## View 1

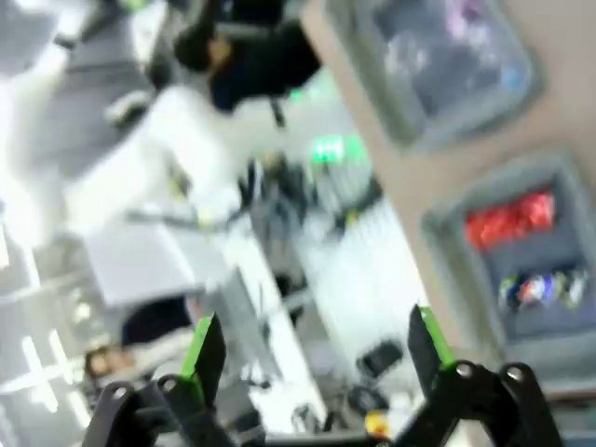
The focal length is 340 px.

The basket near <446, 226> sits 45.6cm from the camera.
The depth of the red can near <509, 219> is 34.9cm.
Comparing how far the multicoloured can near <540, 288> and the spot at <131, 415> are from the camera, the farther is the multicoloured can near <540, 288>.
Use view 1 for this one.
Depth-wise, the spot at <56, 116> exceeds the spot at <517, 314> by 231.9cm.
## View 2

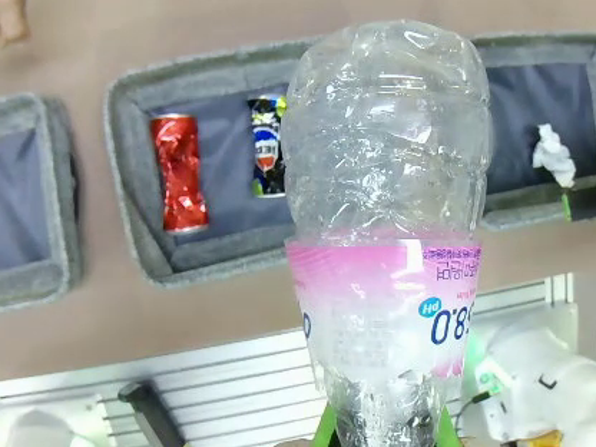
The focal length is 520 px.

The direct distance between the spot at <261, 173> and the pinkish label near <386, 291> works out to 45.0cm.
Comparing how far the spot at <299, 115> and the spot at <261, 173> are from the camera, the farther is the spot at <261, 173>.
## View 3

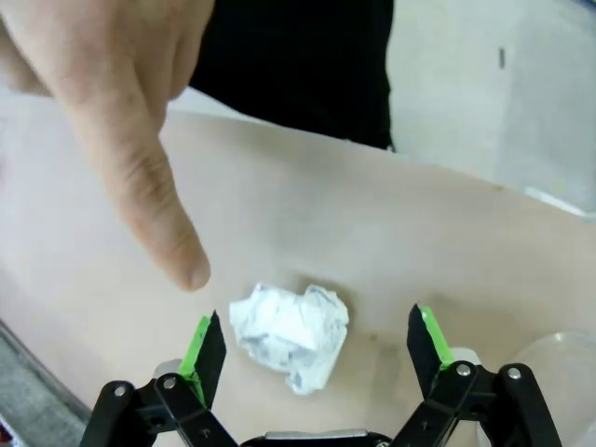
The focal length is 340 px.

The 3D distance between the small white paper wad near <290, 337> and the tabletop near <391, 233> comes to 7.4cm.
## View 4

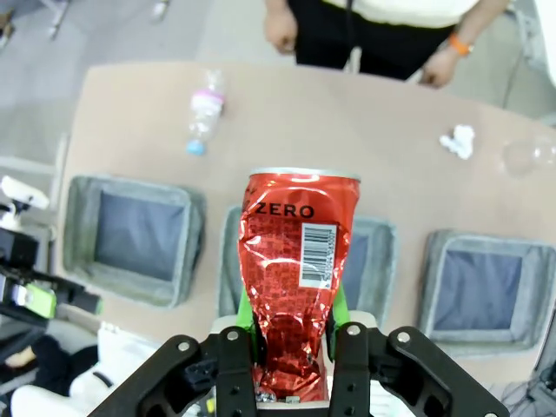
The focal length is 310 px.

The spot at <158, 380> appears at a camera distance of 8.6cm.
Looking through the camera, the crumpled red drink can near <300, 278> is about 11.3cm away.
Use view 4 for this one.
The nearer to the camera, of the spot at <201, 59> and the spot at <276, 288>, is the spot at <276, 288>.
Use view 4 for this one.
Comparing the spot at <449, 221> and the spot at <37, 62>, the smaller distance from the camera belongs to the spot at <449, 221>.
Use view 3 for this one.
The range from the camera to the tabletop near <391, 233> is 16.9cm.
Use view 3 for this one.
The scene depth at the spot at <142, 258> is 22.1cm.
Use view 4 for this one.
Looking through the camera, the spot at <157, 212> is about 61.1cm away.
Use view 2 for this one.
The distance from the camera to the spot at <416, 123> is 10.7cm.
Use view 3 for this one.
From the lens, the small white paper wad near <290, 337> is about 13.9cm away.
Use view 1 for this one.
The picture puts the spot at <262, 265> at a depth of 103.8cm.
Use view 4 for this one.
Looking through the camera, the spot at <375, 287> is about 55.2cm away.
